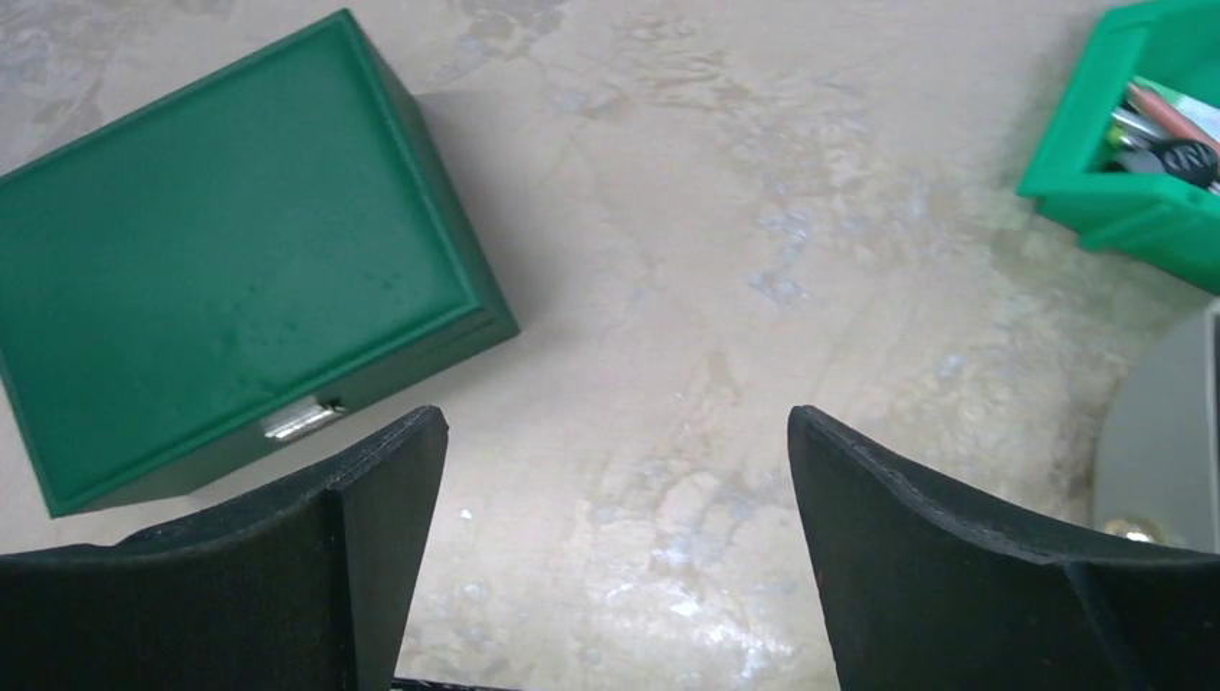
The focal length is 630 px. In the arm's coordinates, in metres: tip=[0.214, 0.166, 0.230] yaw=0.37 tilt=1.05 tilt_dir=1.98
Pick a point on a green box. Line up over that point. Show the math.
Green box: pixel (248, 279)
Where the gripper would land: (642, 440)
Offset right in the picture ≈ -0.184 m
Offset up in the picture ≈ 0.073 m
Picture right, in the arm's axes = (cos(yaw), sin(yaw)) = (cos(0.37), sin(0.37)) = (0.932, 0.362)
Picture up, in the arm's axes = (-sin(yaw), cos(yaw)) = (-0.362, 0.932)
Move = offset right × picture right + offset up × picture up = -0.184 × (0.932, 0.362) + 0.073 × (-0.362, 0.932) = (-0.198, 0.001) m
Target = tip + move = (0.214, 0.166) + (-0.198, 0.001) = (0.016, 0.167) m
Distance to move = √((-0.198)² + 0.001²) = 0.198 m
Lined up to begin with (within 0.02 m)? 0.198 ≥ 0.02, so no
